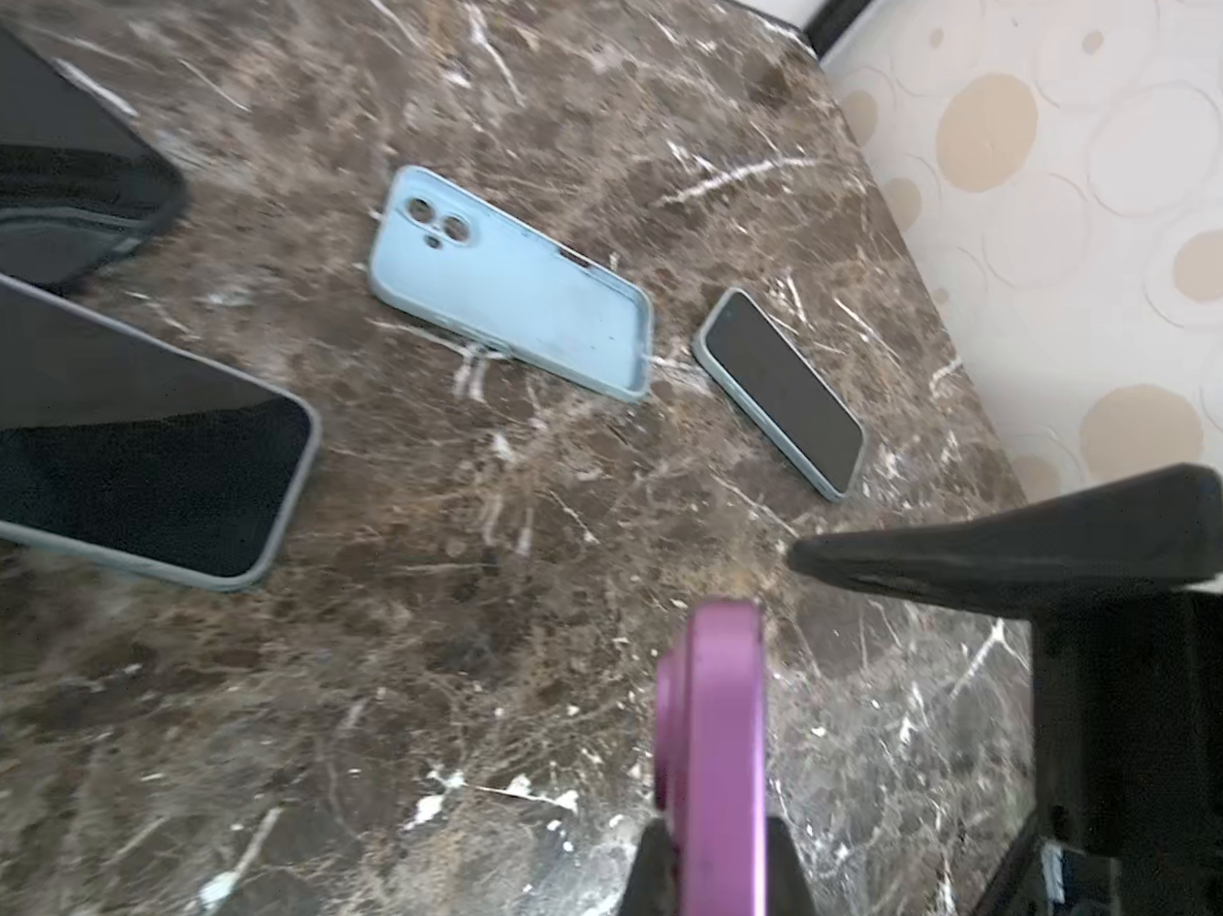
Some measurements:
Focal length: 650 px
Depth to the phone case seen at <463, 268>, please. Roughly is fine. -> 33 cm
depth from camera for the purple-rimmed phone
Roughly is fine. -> 6 cm
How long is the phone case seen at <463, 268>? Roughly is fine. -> 15 cm
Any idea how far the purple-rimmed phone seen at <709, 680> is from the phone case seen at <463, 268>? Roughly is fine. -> 32 cm
